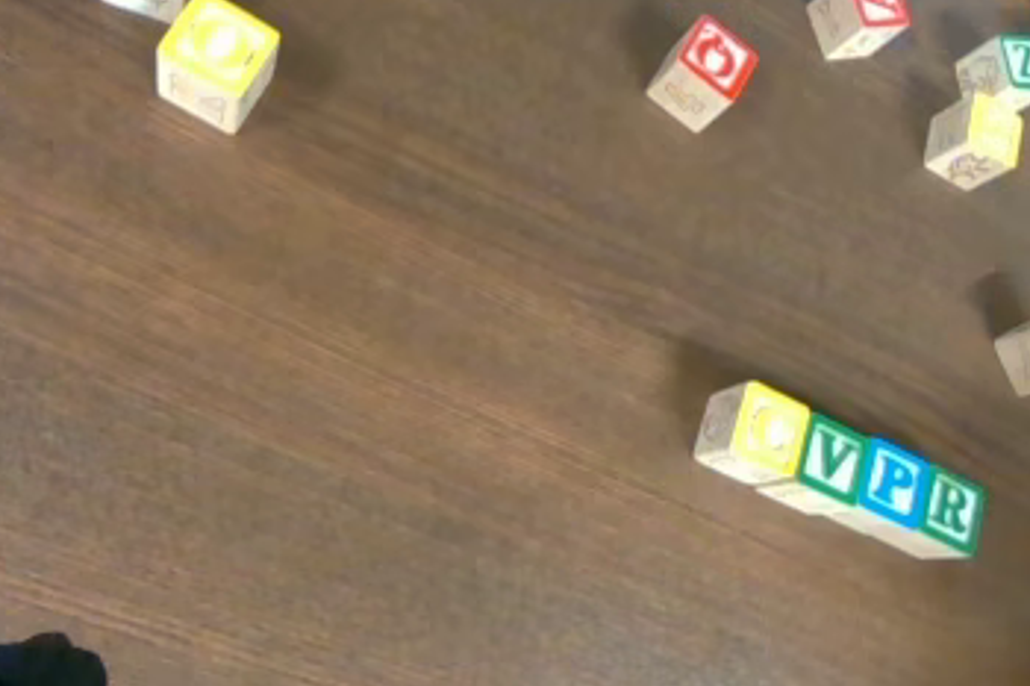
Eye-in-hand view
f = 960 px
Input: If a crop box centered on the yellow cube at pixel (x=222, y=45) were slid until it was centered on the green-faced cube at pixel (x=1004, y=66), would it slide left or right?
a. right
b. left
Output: a. right
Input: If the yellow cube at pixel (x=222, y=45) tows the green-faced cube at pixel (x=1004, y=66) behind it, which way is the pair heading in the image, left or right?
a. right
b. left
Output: b. left
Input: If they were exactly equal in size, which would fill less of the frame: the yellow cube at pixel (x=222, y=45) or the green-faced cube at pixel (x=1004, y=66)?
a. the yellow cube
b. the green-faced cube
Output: b. the green-faced cube
